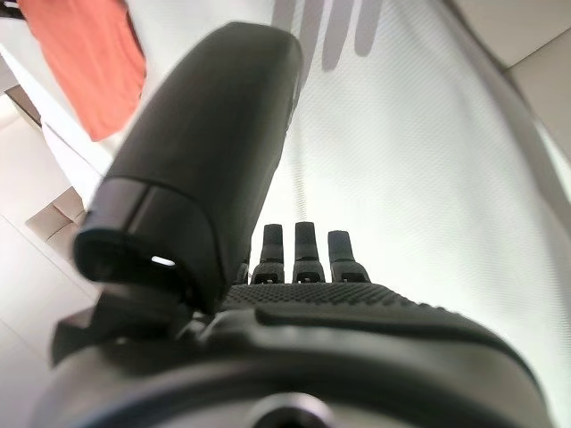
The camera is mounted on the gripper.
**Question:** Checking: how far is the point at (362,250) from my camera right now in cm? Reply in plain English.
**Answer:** About 32.9 cm from the camera.

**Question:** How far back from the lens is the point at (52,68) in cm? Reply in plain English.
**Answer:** Approximately 41.0 cm.

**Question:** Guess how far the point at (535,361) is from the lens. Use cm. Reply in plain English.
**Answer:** Close to 30.2 cm.

